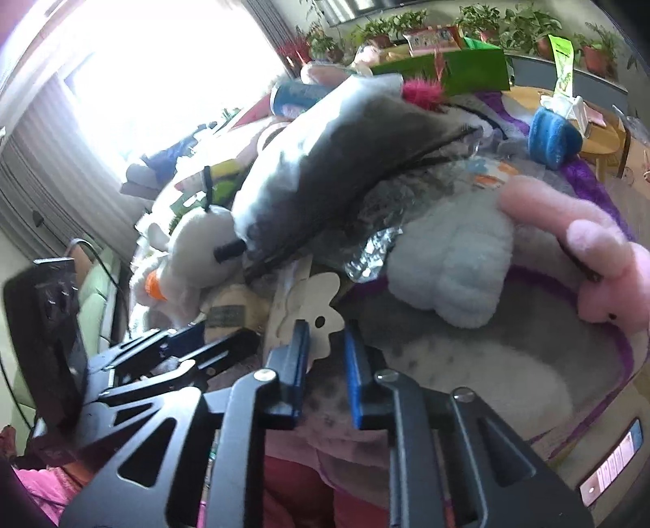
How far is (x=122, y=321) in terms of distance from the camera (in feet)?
5.39

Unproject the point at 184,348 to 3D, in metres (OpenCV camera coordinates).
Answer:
(-0.102, 0.060, 0.151)

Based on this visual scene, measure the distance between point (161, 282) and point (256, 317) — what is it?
120mm

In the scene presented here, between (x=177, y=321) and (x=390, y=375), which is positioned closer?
(x=390, y=375)

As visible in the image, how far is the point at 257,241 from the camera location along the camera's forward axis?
0.476 feet

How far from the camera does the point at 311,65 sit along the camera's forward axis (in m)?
0.19

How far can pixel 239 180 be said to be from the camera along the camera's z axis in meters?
0.20

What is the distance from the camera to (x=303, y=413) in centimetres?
12.1

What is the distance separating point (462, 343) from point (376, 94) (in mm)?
133

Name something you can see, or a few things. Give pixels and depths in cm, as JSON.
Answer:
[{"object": "thin white paper tag", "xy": [313, 317], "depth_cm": 12.8}]

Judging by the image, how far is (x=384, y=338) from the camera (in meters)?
0.13

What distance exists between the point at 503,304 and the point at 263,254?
14.1 cm

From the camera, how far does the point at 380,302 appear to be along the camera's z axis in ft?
0.45

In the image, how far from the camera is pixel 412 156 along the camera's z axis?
11.3 cm

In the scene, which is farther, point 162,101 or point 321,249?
point 162,101

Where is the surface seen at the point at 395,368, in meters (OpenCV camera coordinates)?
(0.034, 0.052, 0.114)

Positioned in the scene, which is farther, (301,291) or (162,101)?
(162,101)

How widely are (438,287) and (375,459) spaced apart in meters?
0.11
